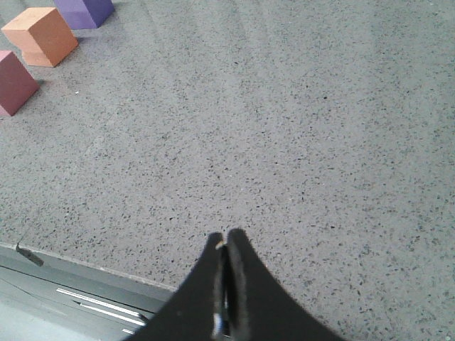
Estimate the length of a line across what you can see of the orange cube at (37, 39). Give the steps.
True size ≈ 7.5 cm
Endpoints: (22, 51), (63, 20)
Apparent size = √((63 − 22)² + (51 − 20)²) = 51 px
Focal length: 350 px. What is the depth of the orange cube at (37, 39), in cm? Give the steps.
Depth = focal length × true size ÷ apparent size = 350 × 7.5 ÷ 51 = 51.5 cm
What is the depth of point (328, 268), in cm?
24.2
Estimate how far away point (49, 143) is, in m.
0.405
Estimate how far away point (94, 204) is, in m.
0.328
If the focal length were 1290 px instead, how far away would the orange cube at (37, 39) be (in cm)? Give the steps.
Depth = focal length × true size ÷ apparent size = 1290 × 7.5 ÷ 51 = 189.7 cm
